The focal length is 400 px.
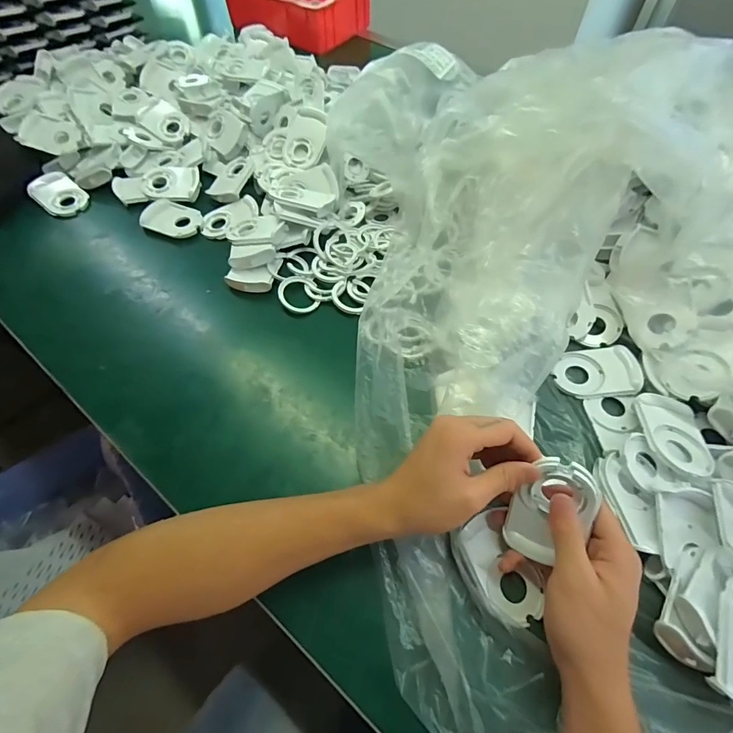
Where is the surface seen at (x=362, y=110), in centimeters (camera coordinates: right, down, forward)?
(-0.6, -34.8, 55.0)

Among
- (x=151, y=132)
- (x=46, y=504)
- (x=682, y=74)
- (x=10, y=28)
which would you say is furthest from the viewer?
(x=46, y=504)

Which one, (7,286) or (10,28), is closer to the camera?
(7,286)

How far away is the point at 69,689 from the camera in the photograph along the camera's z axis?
23.3 centimetres

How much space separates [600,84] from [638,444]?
0.34m

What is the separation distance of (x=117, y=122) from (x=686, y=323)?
2.794 feet

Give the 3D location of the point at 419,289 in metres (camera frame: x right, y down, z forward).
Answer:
(0.066, -0.095, 0.498)

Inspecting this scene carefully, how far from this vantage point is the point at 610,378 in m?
0.43

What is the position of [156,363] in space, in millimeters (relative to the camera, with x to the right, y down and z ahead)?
(-234, -4, 450)

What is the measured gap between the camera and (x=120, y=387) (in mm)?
431

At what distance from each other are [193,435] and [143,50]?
2.480 feet

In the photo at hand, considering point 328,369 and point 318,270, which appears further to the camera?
point 318,270

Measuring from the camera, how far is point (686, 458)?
36.4 centimetres

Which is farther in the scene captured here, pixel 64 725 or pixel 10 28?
pixel 10 28

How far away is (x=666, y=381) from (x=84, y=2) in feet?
3.86

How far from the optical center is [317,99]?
618mm

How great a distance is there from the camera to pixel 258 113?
0.62m

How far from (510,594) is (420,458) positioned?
143 millimetres

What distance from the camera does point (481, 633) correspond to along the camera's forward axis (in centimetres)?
31.2

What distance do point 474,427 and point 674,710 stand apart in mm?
240

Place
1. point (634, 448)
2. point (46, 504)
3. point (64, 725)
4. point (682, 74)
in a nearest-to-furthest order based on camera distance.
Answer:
point (64, 725) < point (634, 448) < point (682, 74) < point (46, 504)

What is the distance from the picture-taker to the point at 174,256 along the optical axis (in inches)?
22.00

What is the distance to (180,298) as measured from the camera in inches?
20.13
